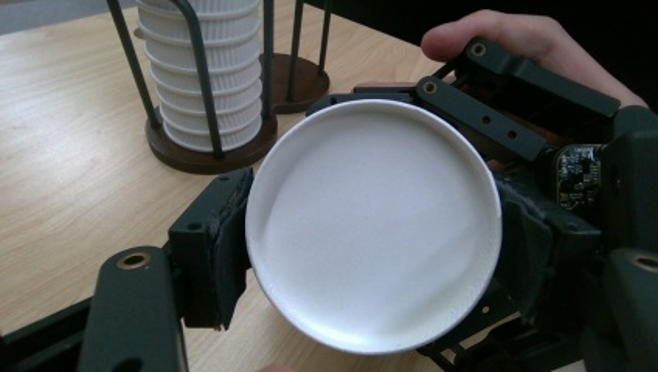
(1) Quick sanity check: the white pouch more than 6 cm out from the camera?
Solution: no white pouch in view
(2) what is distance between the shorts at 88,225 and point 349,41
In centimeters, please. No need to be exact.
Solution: not found
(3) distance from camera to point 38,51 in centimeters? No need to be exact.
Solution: 35
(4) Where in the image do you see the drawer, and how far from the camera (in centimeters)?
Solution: drawer not visible
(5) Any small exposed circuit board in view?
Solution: yes
